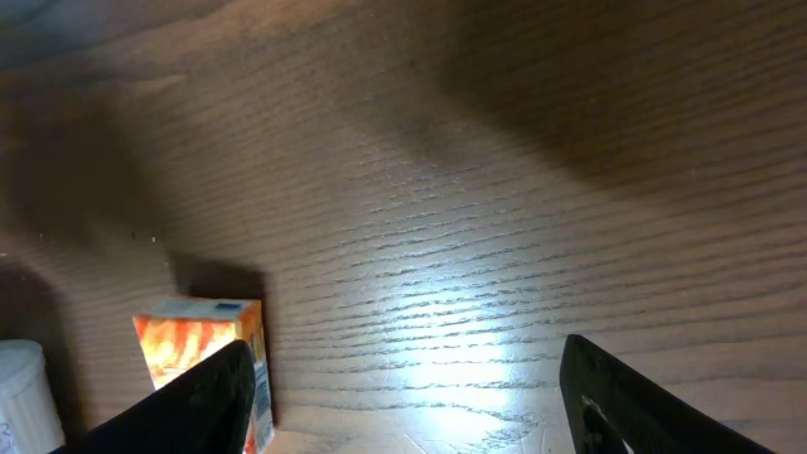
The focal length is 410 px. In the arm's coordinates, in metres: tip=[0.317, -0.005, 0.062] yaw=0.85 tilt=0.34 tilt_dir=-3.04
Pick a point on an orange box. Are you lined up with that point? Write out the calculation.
Orange box: at (189, 327)
Going straight down, the gripper lands at: (447, 276)
Gap right in the picture ≈ -0.103 m
Gap up in the picture ≈ -0.022 m
Picture right, in the arm's axes = (cos(yaw), sin(yaw)) = (cos(0.85), sin(0.85)) = (0.660, 0.751)
Picture up, in the arm's axes = (-sin(yaw), cos(yaw)) = (-0.751, 0.660)
Move = gap right * picture right + gap up * picture up = -0.103 * (0.660, 0.751) + (-0.022) * (-0.751, 0.660) = (-0.051, -0.092) m
Goal = tip + move = (0.317, -0.005) + (-0.051, -0.092) = (0.266, -0.097) m
Length of the move = sqrt((-0.051)^2 + (-0.092)^2) = 0.105 m
Lined up (within 0.02 m)? 0.105 >= 0.02, so no
